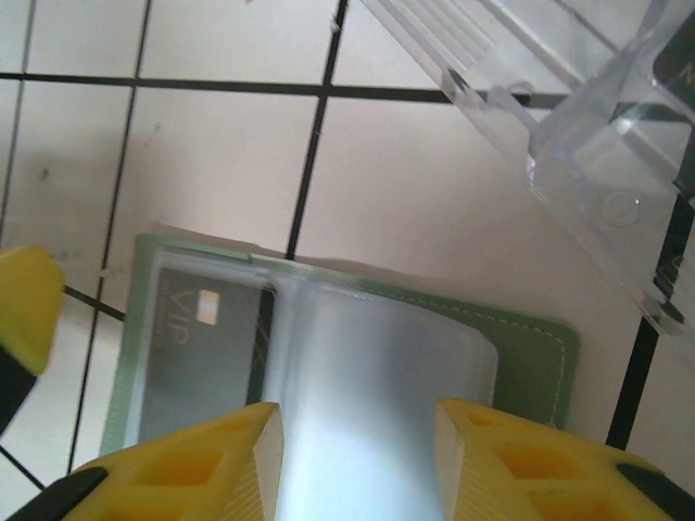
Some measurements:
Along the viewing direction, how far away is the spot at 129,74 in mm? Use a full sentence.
The distance between the lens and the spot at 129,74 is 186 mm.
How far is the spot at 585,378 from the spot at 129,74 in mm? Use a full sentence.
The straight-line distance between the spot at 585,378 and the spot at 129,74 is 206 mm.
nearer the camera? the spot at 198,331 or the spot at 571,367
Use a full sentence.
When the spot at 198,331 and the spot at 571,367 are compared by distance to the camera, the closer is the spot at 571,367.
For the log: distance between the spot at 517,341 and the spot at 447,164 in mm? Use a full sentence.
Measured point to point, the spot at 517,341 and the spot at 447,164 are 50 mm apart.
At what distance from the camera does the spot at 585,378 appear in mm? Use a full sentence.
The spot at 585,378 appears at a camera distance of 100 mm.
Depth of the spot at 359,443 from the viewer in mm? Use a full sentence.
Looking through the camera, the spot at 359,443 is about 127 mm away.
